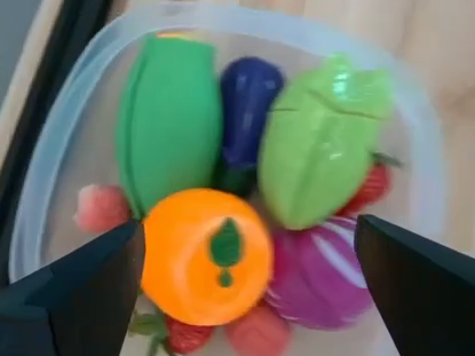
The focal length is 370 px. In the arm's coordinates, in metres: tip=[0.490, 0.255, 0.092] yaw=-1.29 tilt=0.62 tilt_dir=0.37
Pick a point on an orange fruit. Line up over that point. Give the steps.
Orange fruit: pixel (205, 258)
Where the gripper would land: (247, 239)
Error right in the picture: about -0.014 m
Error up in the picture: about -0.006 m
Picture right, in the arm's axes = (cos(yaw), sin(yaw)) = (cos(-1.29), sin(-1.29)) = (0.277, -0.961)
Picture up, in the arm's axes = (-sin(yaw), cos(yaw)) = (0.961, 0.277)
Move = error right * picture right + error up * picture up = -0.014 * (0.277, -0.961) + (-0.006) * (0.961, 0.277) = (-0.010, 0.012) m
Target = tip + move = (0.490, 0.255) + (-0.010, 0.012) = (0.480, 0.267) m
Distance to move = sqrt((-0.010)^2 + 0.012^2) = 0.016 m
Lined up already (within 0.02 m)? 0.016 < 0.02, so yes
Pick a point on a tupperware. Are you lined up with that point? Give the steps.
Tupperware: pixel (73, 119)
Where the gripper would land: (247, 239)
Error right in the picture: about -0.086 m
Error up in the picture: about 0.063 m
Picture right, in the arm's axes = (cos(yaw), sin(yaw)) = (cos(-1.29), sin(-1.29)) = (0.277, -0.961)
Picture up, in the arm's axes = (-sin(yaw), cos(yaw)) = (0.961, 0.277)
Move = error right * picture right + error up * picture up = -0.086 * (0.277, -0.961) + 0.063 * (0.961, 0.277) = (0.037, 0.100) m
Target = tip + move = (0.490, 0.255) + (0.037, 0.100) = (0.527, 0.355) m
Distance to move = sqrt(0.037^2 + 0.100^2) = 0.107 m
Lined up (within 0.02 m)? 0.107 >= 0.02, so no
